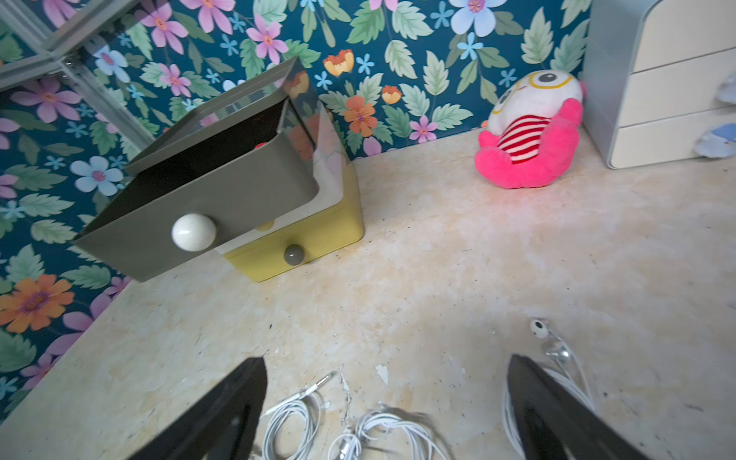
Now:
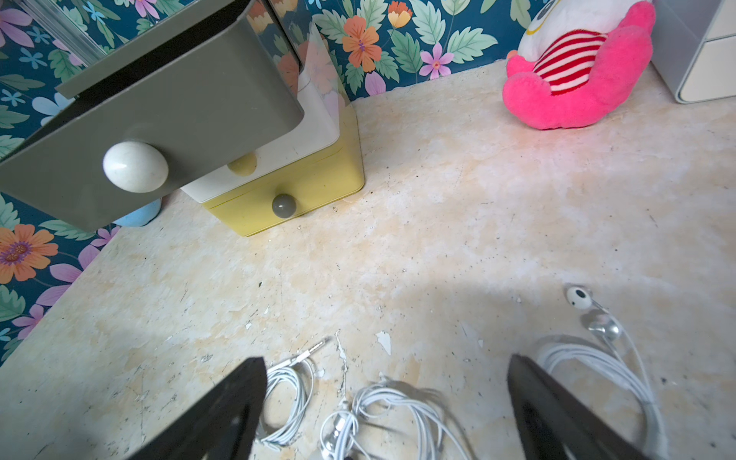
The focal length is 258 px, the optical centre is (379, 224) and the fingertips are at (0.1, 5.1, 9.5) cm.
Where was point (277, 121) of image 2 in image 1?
[299, 196]
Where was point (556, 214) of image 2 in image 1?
[521, 259]
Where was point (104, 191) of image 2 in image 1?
[163, 250]
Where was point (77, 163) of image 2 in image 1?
[148, 230]
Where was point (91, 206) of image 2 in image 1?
[151, 261]
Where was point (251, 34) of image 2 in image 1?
[287, 141]
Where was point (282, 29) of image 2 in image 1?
[294, 109]
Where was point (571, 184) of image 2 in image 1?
[532, 234]
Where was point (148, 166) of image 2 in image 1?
[204, 231]
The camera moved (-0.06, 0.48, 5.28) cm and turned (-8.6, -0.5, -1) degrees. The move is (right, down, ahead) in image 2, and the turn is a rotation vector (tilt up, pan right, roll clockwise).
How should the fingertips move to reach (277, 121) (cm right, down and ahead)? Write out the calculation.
Same point in image 1: (299, 196)
Lens distortion: small, but non-square pixels can throw off triangulation
Depth by eye ≈ 16.8 cm
Right of the camera ≈ -6.7 cm
Down from the camera ≈ -6.3 cm
From the fingertips = (right, down, depth) - fingertips = (-6.7, -6.3, 16.8) - (0.1, 5.1, 9.5) = (-6.8, -11.4, 7.3) cm
Between the fingers? no
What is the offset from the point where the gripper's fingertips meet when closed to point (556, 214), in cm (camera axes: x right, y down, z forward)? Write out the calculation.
Same point in image 1: (521, 259)
Lens distortion: small
With the camera's turn undone = (521, 259) rotated by (8.6, 0.5, 1) degrees = (522, 223)
Parallax in x = 522 - 556 = -34 px
Pixels from centre = 522 - 379 = 143 px
Depth = (focal length · move right - pixels from centre · move ahead) / parallax = (258 · (-0.06) - 143 · 5.28) / (-34) = (-15.48 - 755.04) / (-34) = -770.52 / (-34) = 22.7 cm
Right of the camera ≈ 15.5 cm
Down from the camera ≈ -0.7 cm
From the fingertips = (right, down, depth) - fingertips = (15.5, -0.7, 22.7) - (0.1, 5.1, 9.5) = (15.4, -5.8, 13.2) cm
Between the fingers? no
